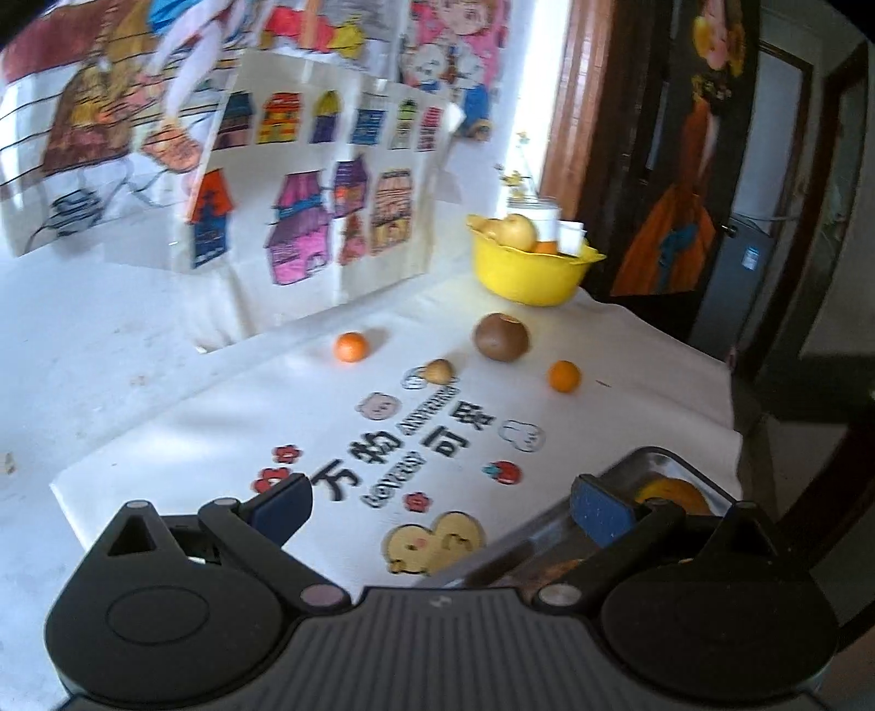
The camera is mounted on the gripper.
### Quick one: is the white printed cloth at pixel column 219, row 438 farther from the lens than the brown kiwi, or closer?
Closer.

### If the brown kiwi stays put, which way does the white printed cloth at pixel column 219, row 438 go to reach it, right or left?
Right.

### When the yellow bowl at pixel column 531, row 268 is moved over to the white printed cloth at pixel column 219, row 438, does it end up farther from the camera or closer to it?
Closer.

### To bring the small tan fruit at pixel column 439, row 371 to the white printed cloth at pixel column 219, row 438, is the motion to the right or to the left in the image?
Left.

